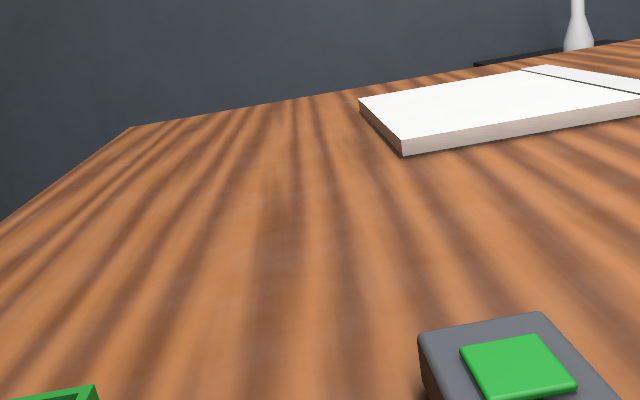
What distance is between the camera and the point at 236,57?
230.9 centimetres

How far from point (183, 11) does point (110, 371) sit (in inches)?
85.90

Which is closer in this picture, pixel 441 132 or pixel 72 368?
pixel 72 368

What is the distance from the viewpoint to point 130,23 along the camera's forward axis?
224.1 cm

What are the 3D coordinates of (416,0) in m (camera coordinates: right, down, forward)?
(0.389, -0.804, 2.294)

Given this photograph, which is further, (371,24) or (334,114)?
(371,24)

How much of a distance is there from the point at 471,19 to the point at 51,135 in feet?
5.88

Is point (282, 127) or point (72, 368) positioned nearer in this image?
point (72, 368)

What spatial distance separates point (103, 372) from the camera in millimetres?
270

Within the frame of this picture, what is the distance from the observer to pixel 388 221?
15.57 inches

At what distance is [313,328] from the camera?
0.909 ft

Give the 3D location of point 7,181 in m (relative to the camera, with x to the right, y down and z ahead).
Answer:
(-1.313, -0.078, 2.393)

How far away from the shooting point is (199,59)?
230.1cm

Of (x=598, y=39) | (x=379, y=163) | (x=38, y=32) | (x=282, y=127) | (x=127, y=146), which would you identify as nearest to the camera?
(x=379, y=163)

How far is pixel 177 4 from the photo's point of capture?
87.91 inches

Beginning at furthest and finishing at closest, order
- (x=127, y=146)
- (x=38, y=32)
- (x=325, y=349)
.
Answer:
(x=38, y=32) > (x=127, y=146) > (x=325, y=349)

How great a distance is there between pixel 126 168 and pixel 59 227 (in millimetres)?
208

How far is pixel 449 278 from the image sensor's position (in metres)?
0.30

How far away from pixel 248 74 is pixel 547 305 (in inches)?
85.90

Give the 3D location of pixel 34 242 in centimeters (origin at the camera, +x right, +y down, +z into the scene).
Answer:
(-24.1, 3.6, 48.2)

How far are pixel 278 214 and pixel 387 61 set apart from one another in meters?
2.02

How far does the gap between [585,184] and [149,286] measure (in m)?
0.30

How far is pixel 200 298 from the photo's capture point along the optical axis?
1.078ft
